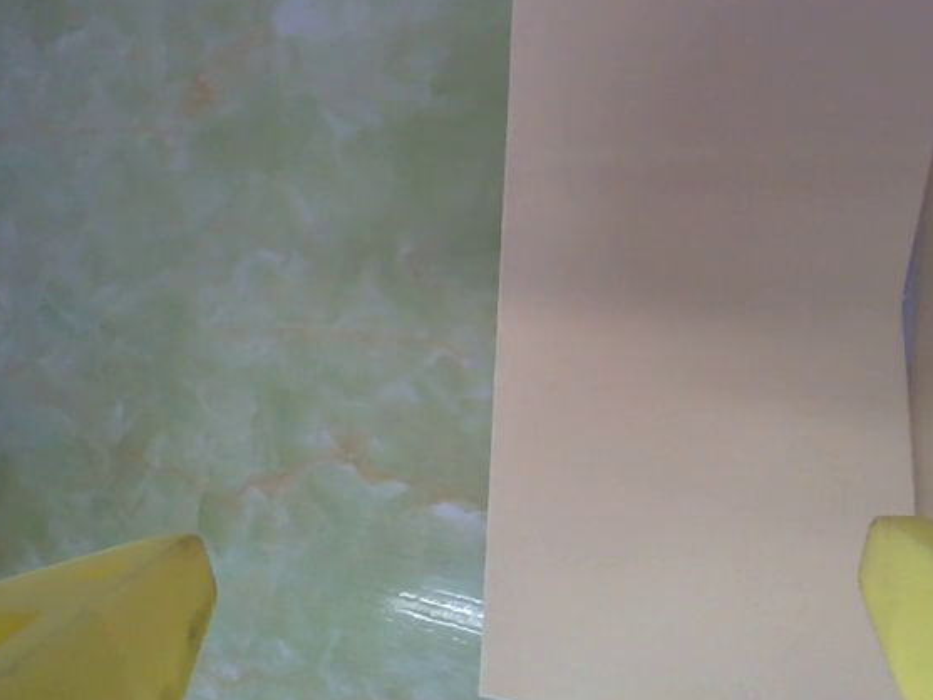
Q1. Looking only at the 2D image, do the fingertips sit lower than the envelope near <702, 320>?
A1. yes

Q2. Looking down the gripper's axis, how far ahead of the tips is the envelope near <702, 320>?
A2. 70 millimetres

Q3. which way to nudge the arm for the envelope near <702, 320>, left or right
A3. right

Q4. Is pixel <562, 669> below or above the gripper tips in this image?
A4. below

